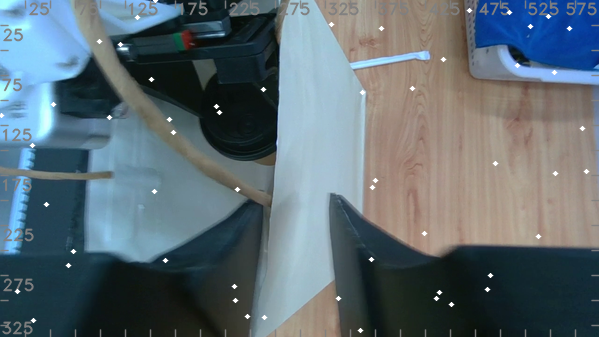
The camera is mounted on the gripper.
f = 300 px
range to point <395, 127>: 18 inches
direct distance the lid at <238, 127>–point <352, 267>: 7 inches
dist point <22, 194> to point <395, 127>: 20 inches
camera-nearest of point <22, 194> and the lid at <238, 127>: the lid at <238, 127>
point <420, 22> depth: 19 inches
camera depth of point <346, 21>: 18 inches
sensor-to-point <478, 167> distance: 19 inches
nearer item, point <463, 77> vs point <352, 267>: point <352, 267>
